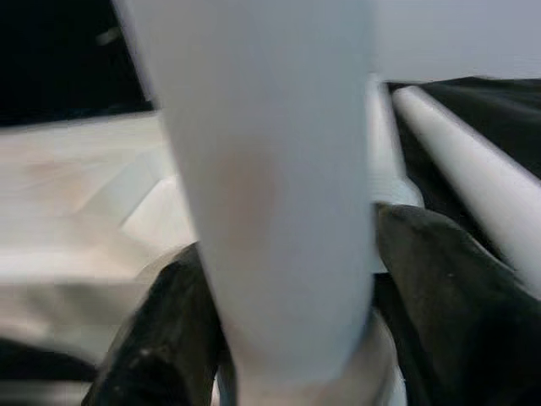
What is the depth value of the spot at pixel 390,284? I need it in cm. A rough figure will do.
7

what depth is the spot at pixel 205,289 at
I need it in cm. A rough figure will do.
7

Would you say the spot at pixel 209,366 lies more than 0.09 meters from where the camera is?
No

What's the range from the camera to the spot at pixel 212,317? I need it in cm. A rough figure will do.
7

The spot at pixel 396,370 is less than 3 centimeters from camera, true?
No

